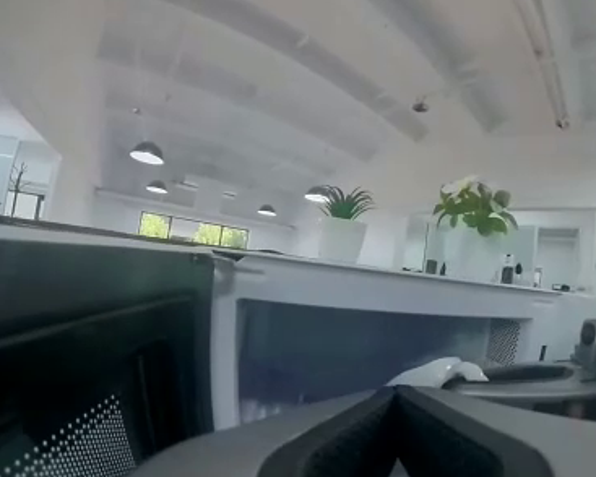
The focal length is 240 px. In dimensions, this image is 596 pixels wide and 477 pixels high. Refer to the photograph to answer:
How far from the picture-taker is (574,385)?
6.4 cm

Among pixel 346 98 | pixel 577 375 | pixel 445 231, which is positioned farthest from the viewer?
pixel 346 98

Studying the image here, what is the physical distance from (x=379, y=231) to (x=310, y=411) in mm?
4878

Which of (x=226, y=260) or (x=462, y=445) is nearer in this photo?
(x=462, y=445)

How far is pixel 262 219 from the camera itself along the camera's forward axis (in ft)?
20.91

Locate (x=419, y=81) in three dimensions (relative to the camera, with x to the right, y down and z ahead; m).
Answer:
(1.488, -2.222, 2.793)

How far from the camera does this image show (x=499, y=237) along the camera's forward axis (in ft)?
0.77

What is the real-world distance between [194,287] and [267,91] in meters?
4.45

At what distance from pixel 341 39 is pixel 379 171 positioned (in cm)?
271.3

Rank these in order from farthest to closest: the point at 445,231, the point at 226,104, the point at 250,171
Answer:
the point at 250,171
the point at 226,104
the point at 445,231

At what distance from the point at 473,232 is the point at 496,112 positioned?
386.5 centimetres

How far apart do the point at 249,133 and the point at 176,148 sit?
1703 mm

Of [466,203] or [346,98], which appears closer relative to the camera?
[466,203]

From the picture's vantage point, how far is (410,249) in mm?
4333

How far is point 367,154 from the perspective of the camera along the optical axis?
5028mm

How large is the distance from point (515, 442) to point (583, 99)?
3785 mm

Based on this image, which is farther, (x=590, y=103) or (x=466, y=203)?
(x=590, y=103)

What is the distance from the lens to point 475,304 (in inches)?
6.55

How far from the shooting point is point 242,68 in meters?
3.47

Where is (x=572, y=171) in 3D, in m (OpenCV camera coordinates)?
(3.418, -1.037, 1.829)

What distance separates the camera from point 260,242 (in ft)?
20.93

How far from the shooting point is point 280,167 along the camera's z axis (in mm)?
5858

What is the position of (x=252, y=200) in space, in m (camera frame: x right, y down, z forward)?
(-1.124, -0.930, 6.305)
